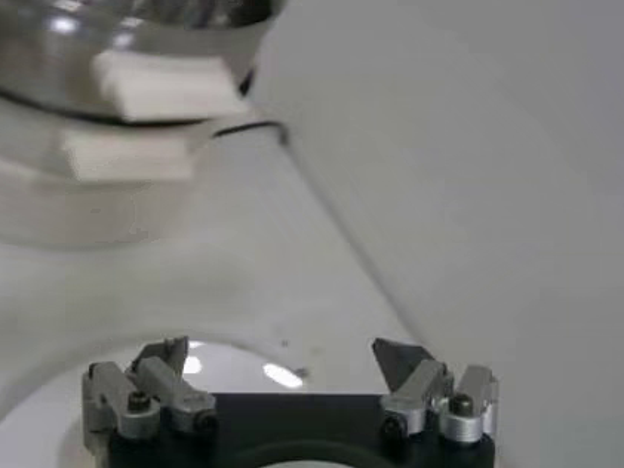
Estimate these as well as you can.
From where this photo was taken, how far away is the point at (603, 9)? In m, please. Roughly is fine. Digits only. 0.37
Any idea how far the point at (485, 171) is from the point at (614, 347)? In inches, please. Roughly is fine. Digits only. 7
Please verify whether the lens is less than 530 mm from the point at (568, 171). Yep
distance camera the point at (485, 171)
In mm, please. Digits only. 461
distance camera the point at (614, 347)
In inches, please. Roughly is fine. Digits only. 15
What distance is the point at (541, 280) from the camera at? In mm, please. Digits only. 434
